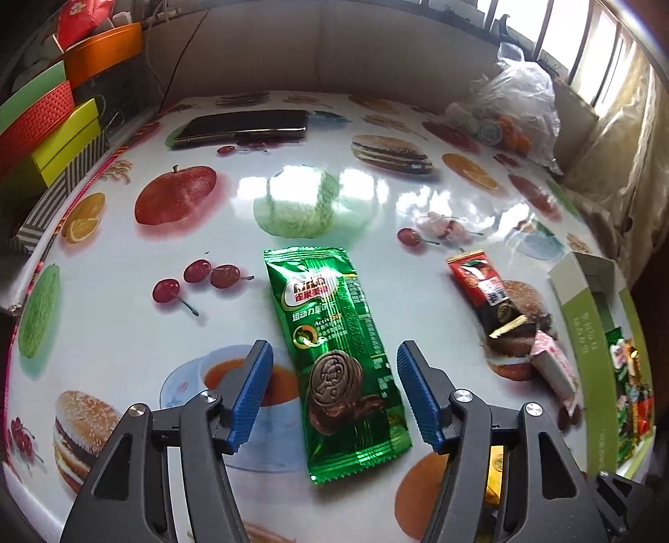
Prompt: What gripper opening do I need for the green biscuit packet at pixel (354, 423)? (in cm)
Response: 4.3 centimeters.

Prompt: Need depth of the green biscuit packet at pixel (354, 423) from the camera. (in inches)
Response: 4.0 inches.

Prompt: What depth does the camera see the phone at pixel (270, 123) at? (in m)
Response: 0.254 meters.

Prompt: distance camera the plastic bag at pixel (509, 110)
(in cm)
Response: 27.9 centimeters.

